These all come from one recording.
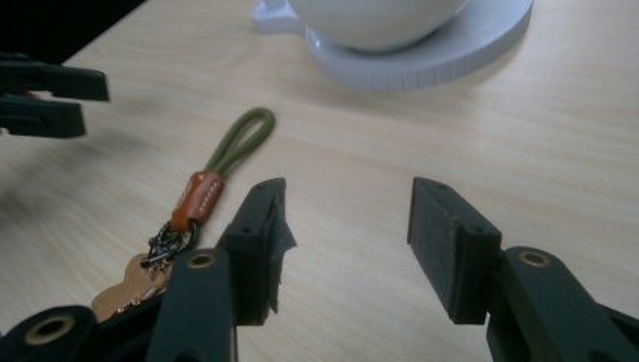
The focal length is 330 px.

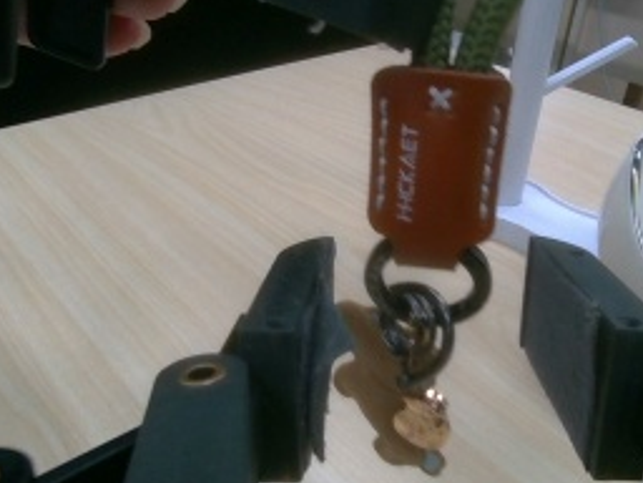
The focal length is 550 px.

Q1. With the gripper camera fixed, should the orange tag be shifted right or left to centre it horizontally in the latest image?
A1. Left

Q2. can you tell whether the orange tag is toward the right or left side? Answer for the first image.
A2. Left

